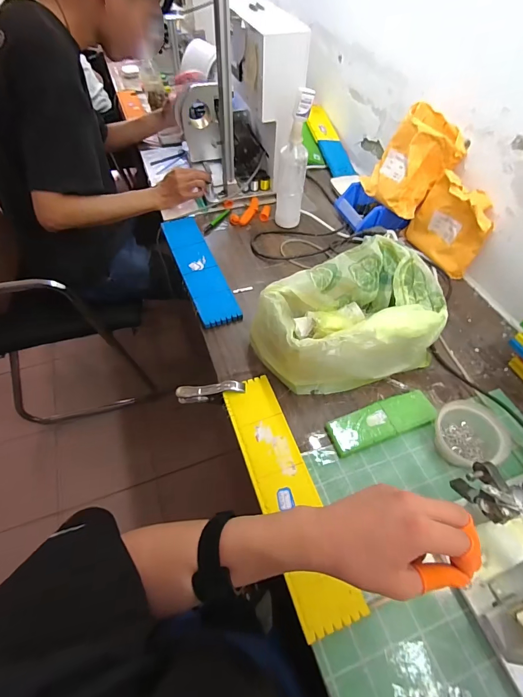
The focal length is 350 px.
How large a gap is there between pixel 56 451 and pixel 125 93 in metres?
1.342

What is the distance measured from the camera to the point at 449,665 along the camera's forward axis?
392mm

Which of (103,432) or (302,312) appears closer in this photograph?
(302,312)

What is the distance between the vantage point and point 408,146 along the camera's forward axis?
72.9cm

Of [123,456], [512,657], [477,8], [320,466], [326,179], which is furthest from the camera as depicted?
[123,456]

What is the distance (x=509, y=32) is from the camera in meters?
0.576

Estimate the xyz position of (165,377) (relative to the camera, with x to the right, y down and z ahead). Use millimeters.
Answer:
(-385, 116, 1396)

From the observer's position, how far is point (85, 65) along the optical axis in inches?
53.50

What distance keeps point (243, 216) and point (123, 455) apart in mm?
895

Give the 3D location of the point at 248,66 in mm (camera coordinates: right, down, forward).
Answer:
(-27, -611, 754)

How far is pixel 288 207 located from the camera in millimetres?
841

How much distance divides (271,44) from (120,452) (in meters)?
1.209

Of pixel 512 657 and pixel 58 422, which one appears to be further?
pixel 58 422

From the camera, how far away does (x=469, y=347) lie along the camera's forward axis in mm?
667

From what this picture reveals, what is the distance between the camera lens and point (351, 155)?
1.043 metres

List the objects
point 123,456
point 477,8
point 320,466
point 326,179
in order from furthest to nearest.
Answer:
point 123,456 > point 326,179 > point 477,8 > point 320,466

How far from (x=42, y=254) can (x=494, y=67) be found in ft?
3.394

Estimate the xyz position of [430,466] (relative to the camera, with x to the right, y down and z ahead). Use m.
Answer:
(0.255, 0.178, 0.527)

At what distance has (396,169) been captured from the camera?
0.766 m

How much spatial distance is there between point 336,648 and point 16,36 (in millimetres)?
1092

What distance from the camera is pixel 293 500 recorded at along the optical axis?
1.585 ft

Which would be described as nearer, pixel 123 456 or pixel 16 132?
pixel 16 132

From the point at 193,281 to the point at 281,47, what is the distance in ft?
1.595
